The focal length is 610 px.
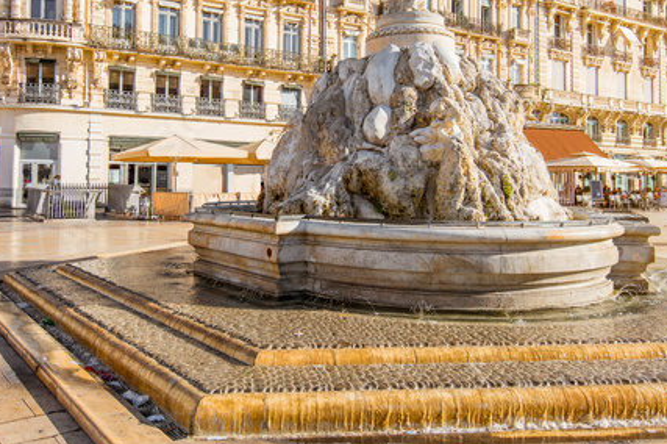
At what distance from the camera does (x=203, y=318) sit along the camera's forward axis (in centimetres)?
549

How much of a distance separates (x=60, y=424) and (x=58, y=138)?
2278 centimetres

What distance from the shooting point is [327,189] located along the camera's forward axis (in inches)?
293

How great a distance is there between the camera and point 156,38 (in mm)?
25812

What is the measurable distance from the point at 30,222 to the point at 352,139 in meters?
13.9

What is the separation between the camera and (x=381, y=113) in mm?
7803

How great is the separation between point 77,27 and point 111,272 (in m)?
19.5

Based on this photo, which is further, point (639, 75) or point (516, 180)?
point (639, 75)

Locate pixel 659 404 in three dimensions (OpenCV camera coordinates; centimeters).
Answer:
(205, 112, 418)

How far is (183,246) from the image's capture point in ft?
38.0

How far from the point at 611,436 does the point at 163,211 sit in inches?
691

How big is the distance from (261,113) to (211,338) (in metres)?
25.0

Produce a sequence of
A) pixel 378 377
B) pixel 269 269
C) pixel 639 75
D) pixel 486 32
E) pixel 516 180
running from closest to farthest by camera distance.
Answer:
1. pixel 378 377
2. pixel 269 269
3. pixel 516 180
4. pixel 486 32
5. pixel 639 75

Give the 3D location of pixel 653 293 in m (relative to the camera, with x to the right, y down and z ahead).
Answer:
(3.67, 0.77, 7.50)

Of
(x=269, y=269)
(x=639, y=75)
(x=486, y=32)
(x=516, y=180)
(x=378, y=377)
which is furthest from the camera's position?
(x=639, y=75)

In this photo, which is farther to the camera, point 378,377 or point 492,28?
point 492,28

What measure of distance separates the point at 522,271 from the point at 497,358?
138 cm

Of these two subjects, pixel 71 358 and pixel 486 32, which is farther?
pixel 486 32

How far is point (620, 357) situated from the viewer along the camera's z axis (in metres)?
4.97

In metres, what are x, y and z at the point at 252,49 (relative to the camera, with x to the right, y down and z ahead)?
(-3.97, -8.42, 28.71)

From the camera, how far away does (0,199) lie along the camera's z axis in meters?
23.6

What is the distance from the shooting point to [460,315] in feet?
19.7

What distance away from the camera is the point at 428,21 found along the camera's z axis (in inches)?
358
